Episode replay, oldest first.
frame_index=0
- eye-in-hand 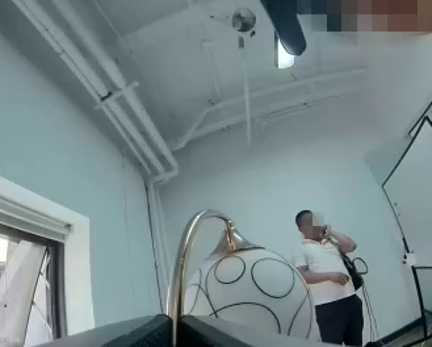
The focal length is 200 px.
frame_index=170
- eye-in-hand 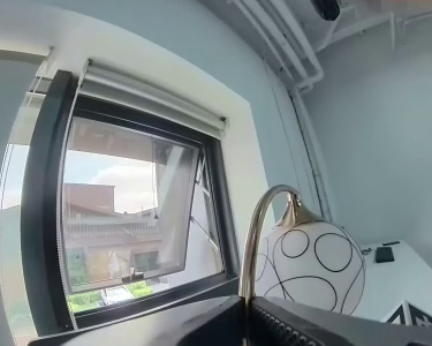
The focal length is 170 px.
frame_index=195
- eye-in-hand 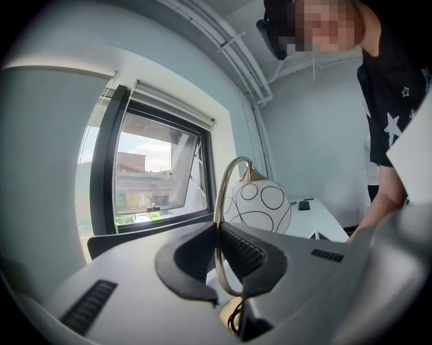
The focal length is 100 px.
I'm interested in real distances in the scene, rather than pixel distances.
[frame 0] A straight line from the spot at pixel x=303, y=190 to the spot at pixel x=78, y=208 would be 247 centimetres long.
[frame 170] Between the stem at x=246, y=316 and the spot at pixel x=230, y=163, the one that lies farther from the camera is the spot at pixel x=230, y=163.
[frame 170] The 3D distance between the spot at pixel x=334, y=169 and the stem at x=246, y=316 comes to 207 centimetres.
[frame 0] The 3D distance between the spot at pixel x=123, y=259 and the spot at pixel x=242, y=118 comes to 245 centimetres.
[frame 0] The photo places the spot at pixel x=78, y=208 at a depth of 102 centimetres.
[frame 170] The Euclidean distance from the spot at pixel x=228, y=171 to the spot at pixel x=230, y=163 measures 4 centimetres.
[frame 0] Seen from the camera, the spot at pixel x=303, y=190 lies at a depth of 252 centimetres.
